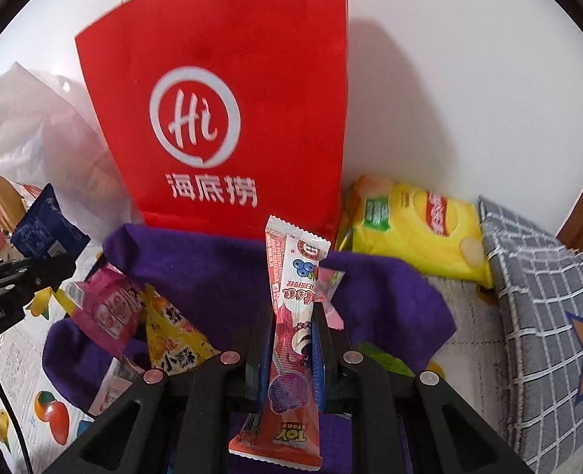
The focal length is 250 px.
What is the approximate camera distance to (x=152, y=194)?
23.4 centimetres

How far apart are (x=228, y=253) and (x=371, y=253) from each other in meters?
0.140

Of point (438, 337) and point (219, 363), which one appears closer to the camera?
point (219, 363)

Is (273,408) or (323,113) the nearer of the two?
(273,408)

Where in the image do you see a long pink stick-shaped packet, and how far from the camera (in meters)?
[292,335], 0.104 meters

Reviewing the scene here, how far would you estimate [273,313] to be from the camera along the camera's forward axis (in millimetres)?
108

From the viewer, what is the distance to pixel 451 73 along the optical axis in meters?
0.186

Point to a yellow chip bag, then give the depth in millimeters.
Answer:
(416, 230), 230 millimeters

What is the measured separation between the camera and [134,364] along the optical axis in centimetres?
16.5

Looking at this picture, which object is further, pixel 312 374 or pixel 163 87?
pixel 163 87

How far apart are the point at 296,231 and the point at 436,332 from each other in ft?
0.496

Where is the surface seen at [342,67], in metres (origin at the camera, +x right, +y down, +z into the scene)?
(0.029, -0.097, 0.116)

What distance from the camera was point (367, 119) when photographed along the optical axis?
0.831 feet

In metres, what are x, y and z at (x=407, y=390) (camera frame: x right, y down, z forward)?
(0.038, 0.049, 0.063)

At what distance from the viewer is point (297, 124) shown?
5.93 inches

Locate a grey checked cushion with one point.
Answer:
(542, 307)

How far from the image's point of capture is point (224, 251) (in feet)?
0.805

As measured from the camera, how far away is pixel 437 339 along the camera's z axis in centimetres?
17.3

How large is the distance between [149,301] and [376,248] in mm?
201

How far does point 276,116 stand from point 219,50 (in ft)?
0.199
